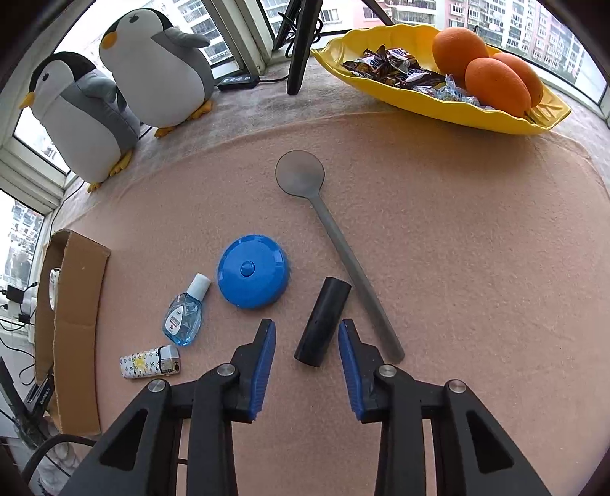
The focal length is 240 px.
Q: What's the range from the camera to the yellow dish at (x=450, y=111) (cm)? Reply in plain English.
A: Somewhere near 11.7 cm.
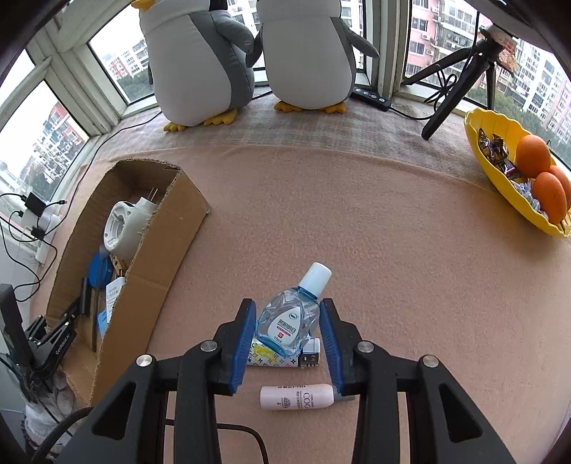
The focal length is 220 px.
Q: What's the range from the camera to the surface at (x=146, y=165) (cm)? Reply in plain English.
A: Somewhere near 20.2 cm.
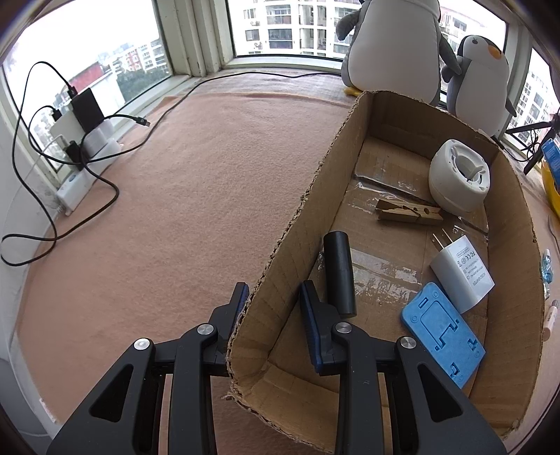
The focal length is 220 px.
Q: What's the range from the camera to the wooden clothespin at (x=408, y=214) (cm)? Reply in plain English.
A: Somewhere near 14.2 cm.
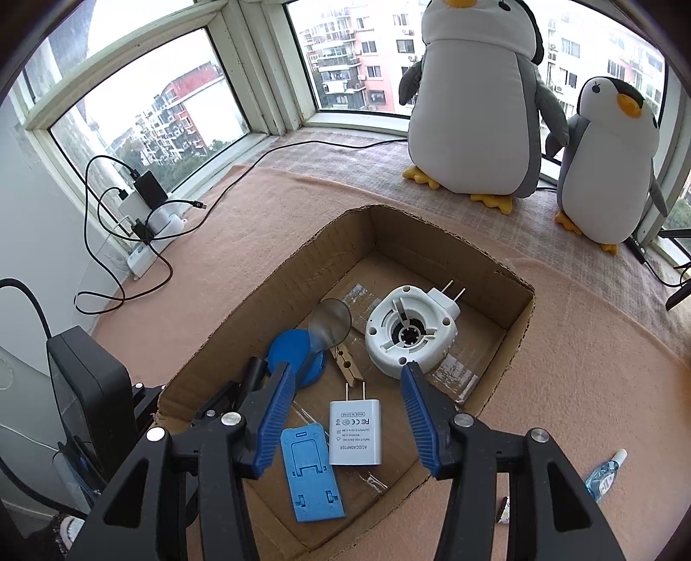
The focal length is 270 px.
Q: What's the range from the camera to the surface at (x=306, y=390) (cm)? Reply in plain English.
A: Somewhere near 21.1 cm.
